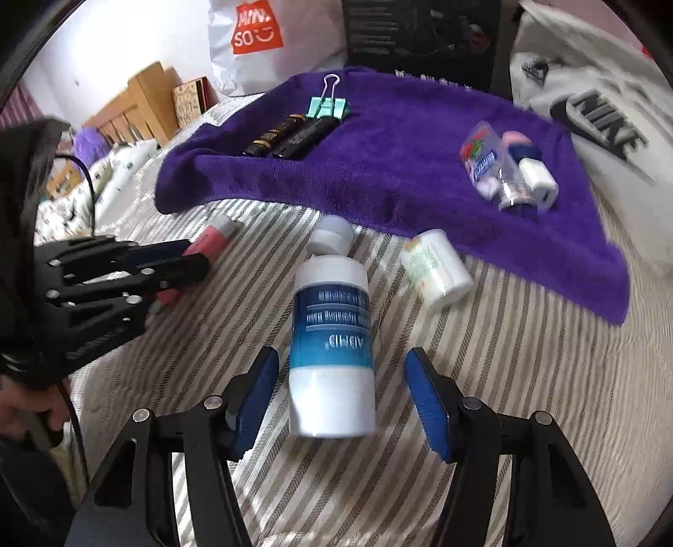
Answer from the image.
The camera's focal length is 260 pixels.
Quick one: depth of the spot at pixel (x=384, y=486), in cm? ~9.2 cm
Compute the norm of the vector from the spot at pixel (x=490, y=216) to the spot at pixel (x=392, y=237). Report lengths in cm. ~6.2 cm
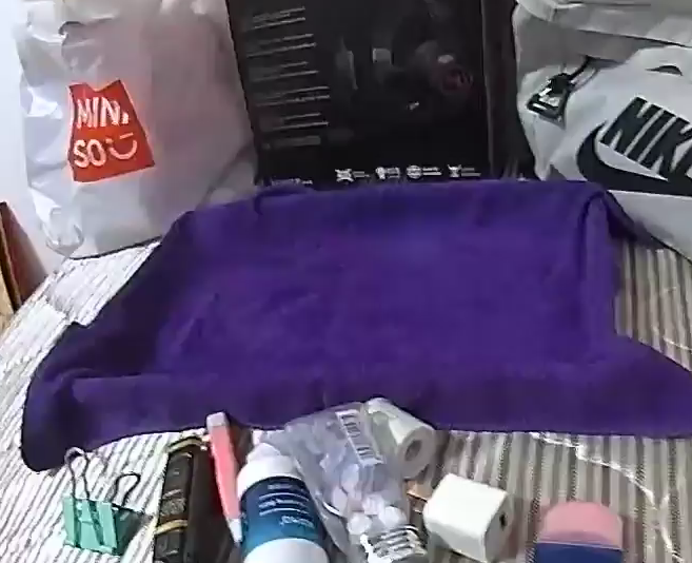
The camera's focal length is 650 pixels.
Quick one: depth of the spot at pixel (x=53, y=432), in cm? ~36.6 cm
Compute the norm of the vector from the spot at pixel (x=53, y=432) to the spot at pixel (x=631, y=157). Report lengths in cm. ~39.9 cm
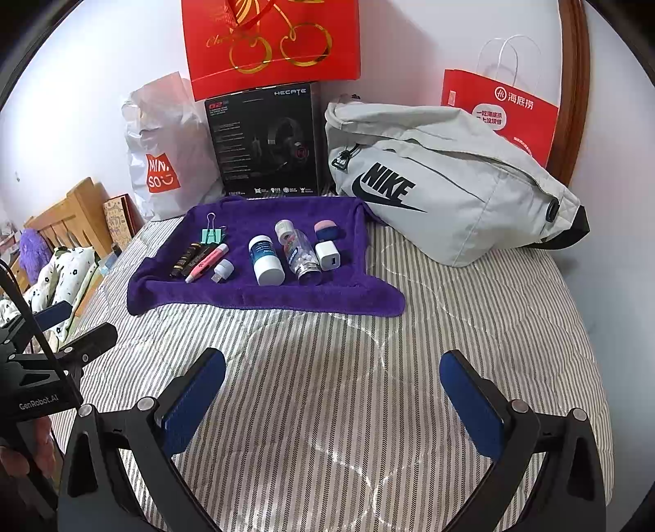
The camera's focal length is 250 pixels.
Quick one: depth of the spot at pixel (x=416, y=393), in cm? ~22.4 cm
Compute the norm of the vector from the spot at pixel (x=315, y=398) to the spot at pixel (x=434, y=460). Report lengths in cm. ~13.3 cm
